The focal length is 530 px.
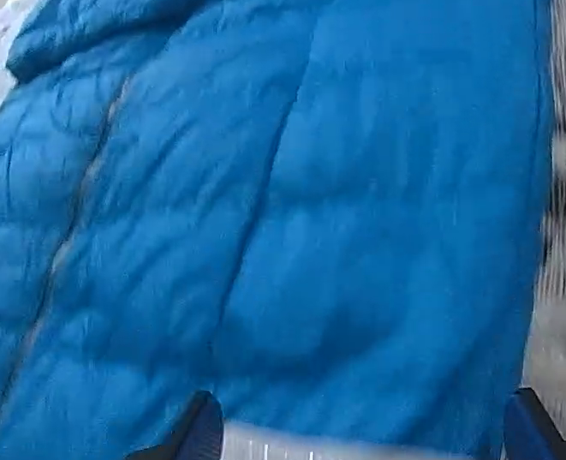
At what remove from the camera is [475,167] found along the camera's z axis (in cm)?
16.3

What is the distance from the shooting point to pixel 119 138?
10.59 inches

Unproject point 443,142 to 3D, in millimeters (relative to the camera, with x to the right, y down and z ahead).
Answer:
(55, -31, 175)

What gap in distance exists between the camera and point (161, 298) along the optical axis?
0.196m

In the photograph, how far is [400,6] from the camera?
23.1cm

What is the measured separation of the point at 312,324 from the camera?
159 mm

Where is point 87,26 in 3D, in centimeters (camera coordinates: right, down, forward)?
(-16.1, -16.4, 38.3)

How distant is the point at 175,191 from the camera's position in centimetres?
22.1

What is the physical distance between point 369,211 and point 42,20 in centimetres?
42.1

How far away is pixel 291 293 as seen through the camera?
16.9 centimetres

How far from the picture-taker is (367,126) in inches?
7.64

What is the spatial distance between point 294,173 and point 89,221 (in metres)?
0.115

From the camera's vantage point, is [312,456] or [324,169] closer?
[312,456]

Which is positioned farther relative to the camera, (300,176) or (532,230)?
(300,176)

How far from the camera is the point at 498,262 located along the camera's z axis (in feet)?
0.461

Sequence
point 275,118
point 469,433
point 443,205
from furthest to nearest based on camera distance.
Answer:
point 275,118
point 443,205
point 469,433

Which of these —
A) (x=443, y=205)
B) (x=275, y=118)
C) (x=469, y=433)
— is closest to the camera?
(x=469, y=433)

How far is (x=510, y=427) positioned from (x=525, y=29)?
16.5cm

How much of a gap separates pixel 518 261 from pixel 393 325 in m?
0.041

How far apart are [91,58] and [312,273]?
293 mm

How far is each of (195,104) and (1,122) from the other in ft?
0.807

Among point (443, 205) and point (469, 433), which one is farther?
point (443, 205)

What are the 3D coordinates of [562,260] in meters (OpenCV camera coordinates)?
(0.090, 0.009, 0.153)
